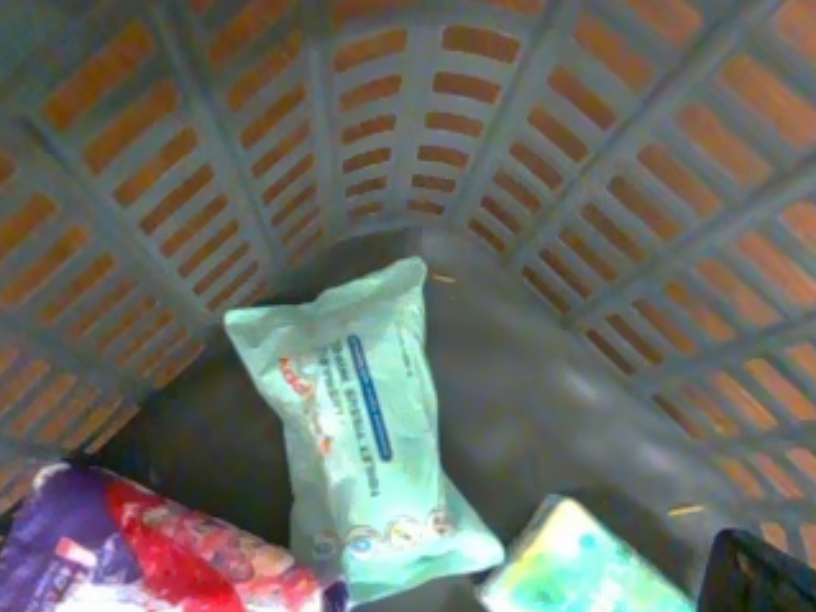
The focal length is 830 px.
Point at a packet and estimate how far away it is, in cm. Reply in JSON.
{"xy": [384, 521], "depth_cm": 30.1}
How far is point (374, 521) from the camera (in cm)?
30.2
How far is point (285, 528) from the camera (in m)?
0.34
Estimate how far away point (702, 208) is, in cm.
22.2
